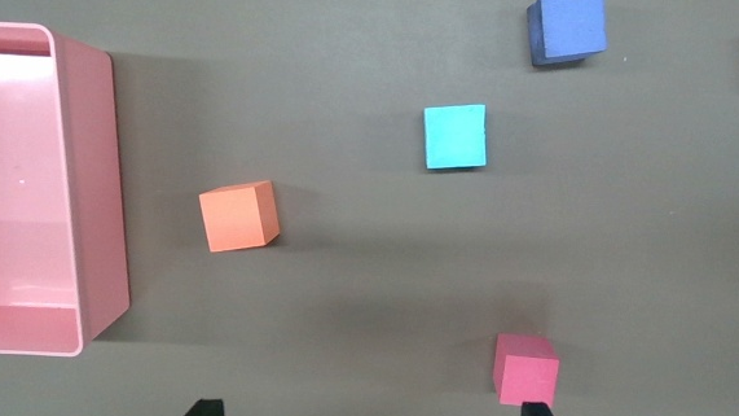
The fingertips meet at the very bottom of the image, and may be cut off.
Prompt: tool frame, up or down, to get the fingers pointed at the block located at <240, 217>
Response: Up.

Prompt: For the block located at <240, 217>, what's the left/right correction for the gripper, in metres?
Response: Left 0.162 metres.

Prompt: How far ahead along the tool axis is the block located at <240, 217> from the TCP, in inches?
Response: Around 14.1 inches.

